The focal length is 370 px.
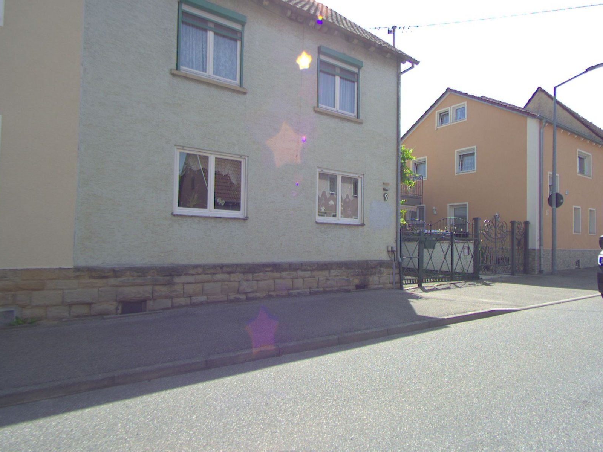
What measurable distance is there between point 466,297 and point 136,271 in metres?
7.53

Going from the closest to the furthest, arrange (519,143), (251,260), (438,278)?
(251,260), (438,278), (519,143)

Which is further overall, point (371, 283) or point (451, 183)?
point (451, 183)

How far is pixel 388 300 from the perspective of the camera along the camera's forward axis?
8.44m

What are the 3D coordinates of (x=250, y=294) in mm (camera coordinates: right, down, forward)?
(-1121, 1437, 8035)

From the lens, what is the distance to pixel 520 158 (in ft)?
52.2

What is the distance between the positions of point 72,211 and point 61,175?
59 centimetres

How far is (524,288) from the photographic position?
1093 centimetres

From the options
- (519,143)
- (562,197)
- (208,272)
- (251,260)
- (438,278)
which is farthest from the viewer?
(562,197)

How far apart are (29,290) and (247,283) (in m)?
3.88

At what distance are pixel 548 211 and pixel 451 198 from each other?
13.5 ft

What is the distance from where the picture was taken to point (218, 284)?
7591 mm

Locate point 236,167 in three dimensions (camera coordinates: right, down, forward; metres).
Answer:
(-1.46, -1.26, 8.31)

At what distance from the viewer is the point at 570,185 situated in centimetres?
1779

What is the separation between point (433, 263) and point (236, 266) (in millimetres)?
9141

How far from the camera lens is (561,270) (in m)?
15.6

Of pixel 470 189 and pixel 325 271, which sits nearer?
pixel 325 271

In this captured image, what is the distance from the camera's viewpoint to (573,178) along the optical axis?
1807cm

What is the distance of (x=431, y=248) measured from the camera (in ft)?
47.2

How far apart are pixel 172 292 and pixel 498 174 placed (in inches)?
593

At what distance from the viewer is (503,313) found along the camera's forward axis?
762 centimetres

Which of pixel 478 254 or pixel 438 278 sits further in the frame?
pixel 478 254

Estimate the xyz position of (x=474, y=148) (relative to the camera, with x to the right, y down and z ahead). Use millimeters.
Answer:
(8027, -3468, 17527)
